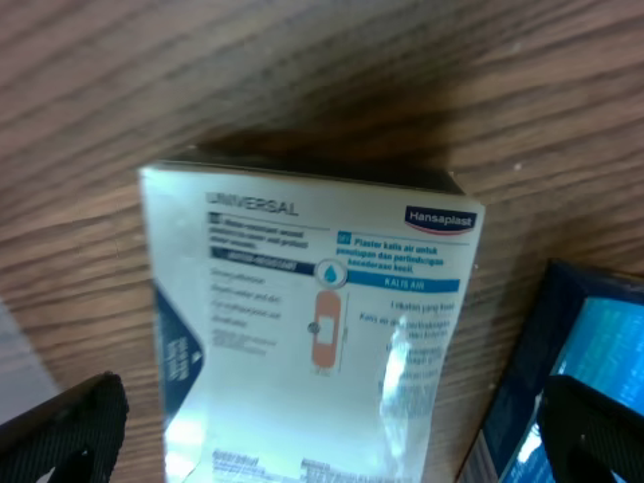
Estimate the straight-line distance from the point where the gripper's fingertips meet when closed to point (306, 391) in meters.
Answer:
0.027

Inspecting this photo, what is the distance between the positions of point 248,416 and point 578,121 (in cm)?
13.0

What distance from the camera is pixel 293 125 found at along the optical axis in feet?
0.426

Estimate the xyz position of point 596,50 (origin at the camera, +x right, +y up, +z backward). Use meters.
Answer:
(0.076, 0.053, -0.119)

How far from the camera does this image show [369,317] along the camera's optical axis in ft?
0.355

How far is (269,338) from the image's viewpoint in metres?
0.116

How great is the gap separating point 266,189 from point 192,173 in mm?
17

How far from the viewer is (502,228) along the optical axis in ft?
0.460

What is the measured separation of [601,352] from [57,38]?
0.592ft

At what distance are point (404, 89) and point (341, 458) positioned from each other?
0.358 feet

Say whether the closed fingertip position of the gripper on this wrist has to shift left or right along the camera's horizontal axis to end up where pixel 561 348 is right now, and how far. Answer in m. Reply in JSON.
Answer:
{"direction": "right", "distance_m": 0.070}

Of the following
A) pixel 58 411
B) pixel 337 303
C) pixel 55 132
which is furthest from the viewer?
pixel 55 132

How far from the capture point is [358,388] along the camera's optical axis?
0.117 m

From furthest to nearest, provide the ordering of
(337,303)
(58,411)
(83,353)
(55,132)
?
(83,353) > (55,132) > (337,303) > (58,411)

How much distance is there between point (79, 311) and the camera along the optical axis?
0.521 feet

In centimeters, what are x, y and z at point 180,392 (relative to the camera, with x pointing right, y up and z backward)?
(-4.1, -4.3, -12.5)

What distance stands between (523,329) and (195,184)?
123 mm

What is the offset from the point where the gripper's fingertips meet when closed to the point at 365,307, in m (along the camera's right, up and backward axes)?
(0.010, 0.018, -0.012)

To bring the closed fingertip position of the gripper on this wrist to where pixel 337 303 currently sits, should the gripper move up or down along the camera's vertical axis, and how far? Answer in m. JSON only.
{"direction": "up", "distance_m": 0.019}

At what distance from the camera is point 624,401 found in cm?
12.9

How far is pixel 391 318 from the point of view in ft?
0.352

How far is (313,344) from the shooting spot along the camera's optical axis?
11.4 cm

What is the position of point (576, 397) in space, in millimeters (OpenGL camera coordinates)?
(47, -29, -80)

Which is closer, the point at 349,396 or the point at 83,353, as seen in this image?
the point at 349,396

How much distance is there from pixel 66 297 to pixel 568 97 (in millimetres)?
177

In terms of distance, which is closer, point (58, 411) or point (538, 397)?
point (58, 411)
